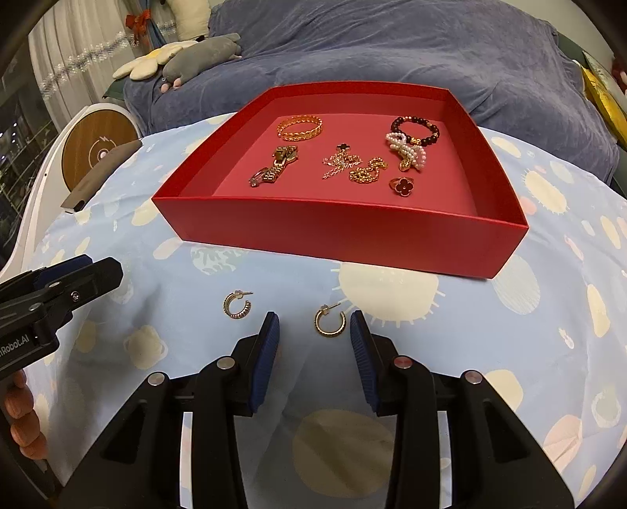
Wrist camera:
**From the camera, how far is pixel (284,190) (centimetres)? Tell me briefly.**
20.1 cm.

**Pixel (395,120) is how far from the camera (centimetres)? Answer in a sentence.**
The camera is 24.6 cm from pixel (395,120).

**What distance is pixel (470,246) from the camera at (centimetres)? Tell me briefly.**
About 10.6 cm from the camera.

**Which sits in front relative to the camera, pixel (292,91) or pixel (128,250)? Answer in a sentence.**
It looks like pixel (128,250) is nearer.

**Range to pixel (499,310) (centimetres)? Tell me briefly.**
Close to 11.4 cm.

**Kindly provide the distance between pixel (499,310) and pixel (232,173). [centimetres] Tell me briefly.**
About 26.0 cm.

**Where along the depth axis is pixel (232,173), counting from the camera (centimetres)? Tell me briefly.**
Roughly 23.1 cm from the viewpoint.

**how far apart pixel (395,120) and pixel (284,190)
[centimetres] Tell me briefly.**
Roughly 16.9 cm in a straight line.

